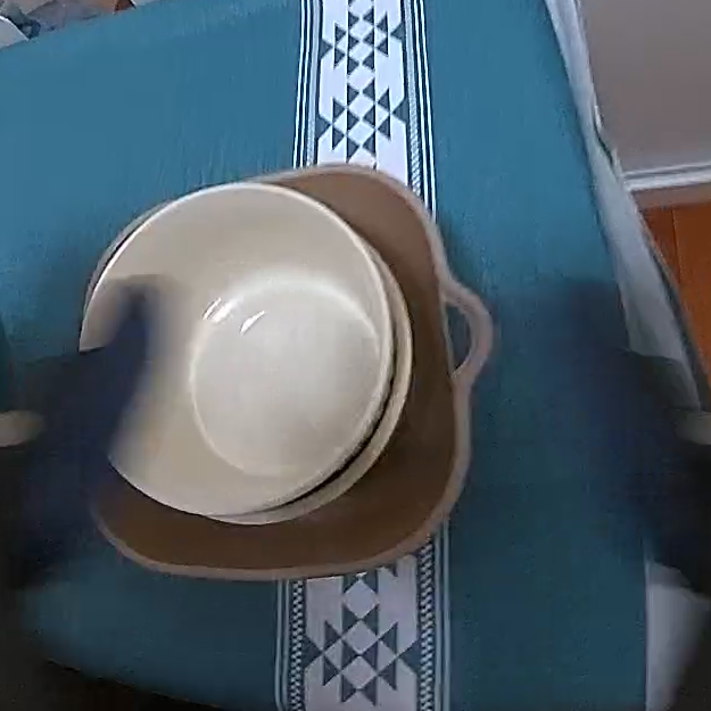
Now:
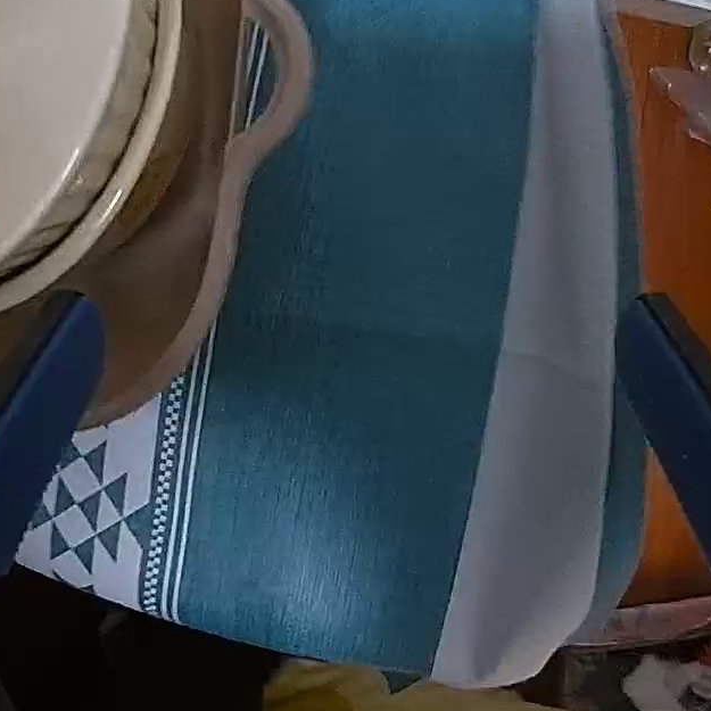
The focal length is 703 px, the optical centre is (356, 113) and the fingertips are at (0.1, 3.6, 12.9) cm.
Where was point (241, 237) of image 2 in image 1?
[472, 441]
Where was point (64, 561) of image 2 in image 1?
[353, 702]
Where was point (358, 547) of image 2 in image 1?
[575, 637]
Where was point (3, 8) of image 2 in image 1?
[261, 327]
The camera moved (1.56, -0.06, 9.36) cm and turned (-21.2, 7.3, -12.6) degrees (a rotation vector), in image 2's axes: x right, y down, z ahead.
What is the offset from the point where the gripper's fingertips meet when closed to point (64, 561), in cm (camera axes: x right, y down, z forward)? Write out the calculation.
Match in image 1: (353, 702)
Lens distortion: too large to triangulate
Estimated depth ≈ 16.0 cm
Right of the camera ≈ -8.5 cm
Down from the camera ≈ 13.0 cm
From the fingertips = (right, down, depth) - fingertips = (-8.5, 13.0, 16.0) - (0.1, 3.6, 12.9) = (-8.6, 9.4, 3.1) cm
Between the fingers? no
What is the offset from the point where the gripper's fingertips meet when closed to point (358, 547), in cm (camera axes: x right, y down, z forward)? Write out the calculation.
Match in image 1: (575, 637)
Lens distortion: too large to triangulate
Estimated depth ≈ 15.5 cm
Right of the camera ≈ 0.1 cm
Down from the camera ≈ 11.1 cm
From the fingertips = (right, down, depth) - fingertips = (0.1, 11.1, 15.5) - (0.1, 3.6, 12.9) = (0.0, 7.5, 2.6) cm
Between the fingers? no
